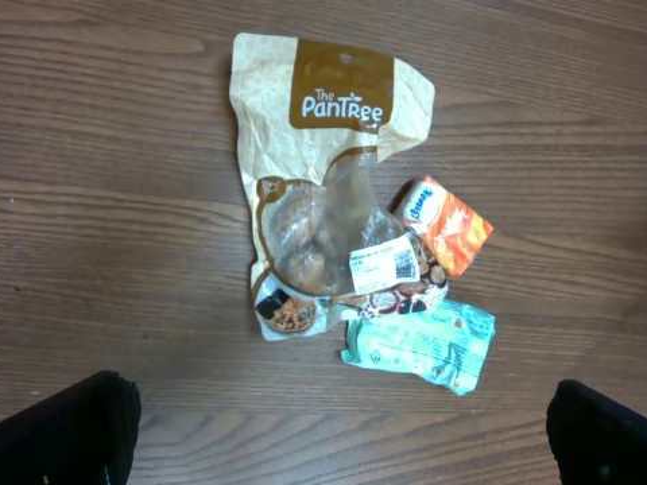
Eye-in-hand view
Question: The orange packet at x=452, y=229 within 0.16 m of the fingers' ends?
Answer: nope

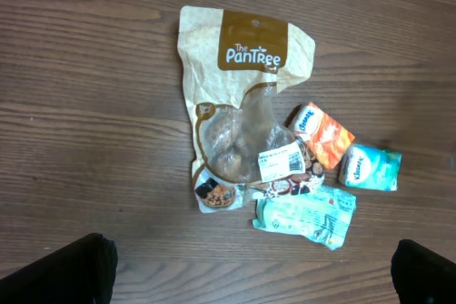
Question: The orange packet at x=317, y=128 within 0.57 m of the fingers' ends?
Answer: yep

